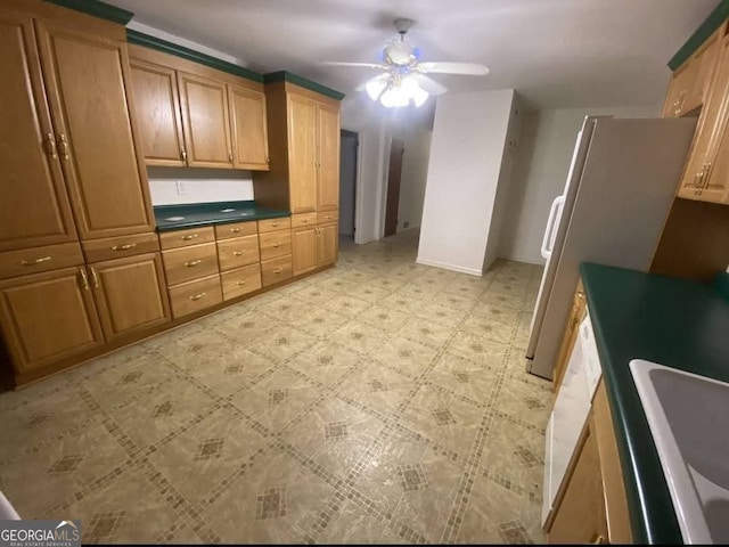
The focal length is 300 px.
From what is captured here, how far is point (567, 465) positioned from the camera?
1007 millimetres

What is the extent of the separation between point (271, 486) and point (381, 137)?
197 inches

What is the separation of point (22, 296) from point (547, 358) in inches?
124

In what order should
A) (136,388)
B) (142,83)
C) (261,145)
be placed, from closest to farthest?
(136,388), (142,83), (261,145)

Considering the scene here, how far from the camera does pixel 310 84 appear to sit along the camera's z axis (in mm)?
3066

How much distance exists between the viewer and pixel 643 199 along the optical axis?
164cm

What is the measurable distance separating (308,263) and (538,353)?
8.24 feet

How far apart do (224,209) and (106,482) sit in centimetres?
243

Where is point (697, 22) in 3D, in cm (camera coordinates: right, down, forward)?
(196, -147, 178)

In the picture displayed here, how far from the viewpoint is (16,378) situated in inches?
69.1

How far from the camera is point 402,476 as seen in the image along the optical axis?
1.34 meters

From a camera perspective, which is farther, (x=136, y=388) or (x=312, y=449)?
(x=136, y=388)

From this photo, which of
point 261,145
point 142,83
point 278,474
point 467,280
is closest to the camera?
point 278,474

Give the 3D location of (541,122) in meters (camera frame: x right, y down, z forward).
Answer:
(2.48, -2.11, 4.25)

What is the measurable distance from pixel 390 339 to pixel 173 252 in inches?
71.0

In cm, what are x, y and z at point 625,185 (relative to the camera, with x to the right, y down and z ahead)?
(142, -48, 165)

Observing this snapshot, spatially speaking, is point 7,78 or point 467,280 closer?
point 7,78

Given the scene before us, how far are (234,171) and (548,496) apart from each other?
343cm

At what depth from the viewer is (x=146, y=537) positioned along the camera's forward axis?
0.31 m

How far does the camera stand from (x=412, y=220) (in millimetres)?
7062

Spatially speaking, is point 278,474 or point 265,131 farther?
point 265,131

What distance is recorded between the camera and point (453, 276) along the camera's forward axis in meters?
3.99

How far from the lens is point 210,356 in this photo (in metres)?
2.12
